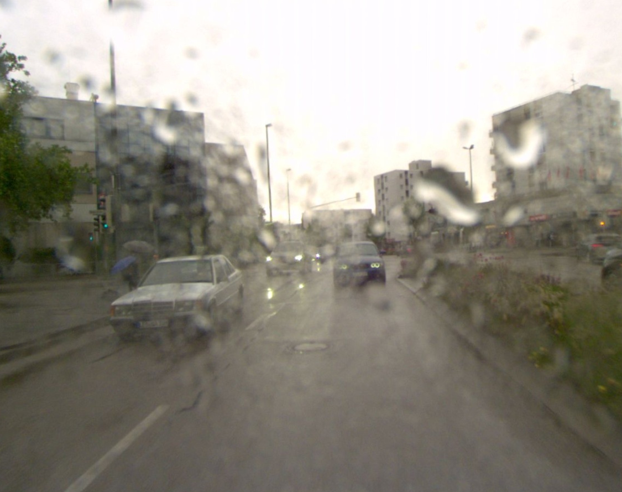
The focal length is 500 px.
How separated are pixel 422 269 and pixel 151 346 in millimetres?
12308

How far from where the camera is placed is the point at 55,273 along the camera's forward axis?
3843cm

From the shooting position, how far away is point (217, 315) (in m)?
9.22

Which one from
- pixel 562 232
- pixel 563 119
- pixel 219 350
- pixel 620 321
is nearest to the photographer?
pixel 620 321

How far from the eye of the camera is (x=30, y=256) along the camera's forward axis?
38.1 m

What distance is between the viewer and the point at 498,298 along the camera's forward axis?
7.94 meters

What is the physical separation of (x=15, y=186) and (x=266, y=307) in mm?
22633

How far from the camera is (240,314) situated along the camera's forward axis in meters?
11.3

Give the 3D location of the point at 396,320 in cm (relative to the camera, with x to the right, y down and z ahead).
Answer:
(172, 146, 989)

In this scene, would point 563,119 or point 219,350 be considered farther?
point 563,119

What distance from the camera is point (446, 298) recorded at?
9085 millimetres

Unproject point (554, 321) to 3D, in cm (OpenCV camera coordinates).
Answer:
(280, 85, 560)

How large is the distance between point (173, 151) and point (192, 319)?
43.4 metres

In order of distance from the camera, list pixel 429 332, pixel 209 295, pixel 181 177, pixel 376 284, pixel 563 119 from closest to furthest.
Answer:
pixel 429 332
pixel 209 295
pixel 376 284
pixel 181 177
pixel 563 119

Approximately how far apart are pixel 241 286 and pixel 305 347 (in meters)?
4.09

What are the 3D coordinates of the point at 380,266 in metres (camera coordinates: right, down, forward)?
(2.47, 0.71, 17.30)

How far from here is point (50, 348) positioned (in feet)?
30.3

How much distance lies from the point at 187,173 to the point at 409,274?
35.8 meters

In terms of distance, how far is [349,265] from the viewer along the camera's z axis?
17.3m

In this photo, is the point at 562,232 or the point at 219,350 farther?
the point at 562,232

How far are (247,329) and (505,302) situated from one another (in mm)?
4861

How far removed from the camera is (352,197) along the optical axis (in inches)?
2030

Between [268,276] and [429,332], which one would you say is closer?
[429,332]
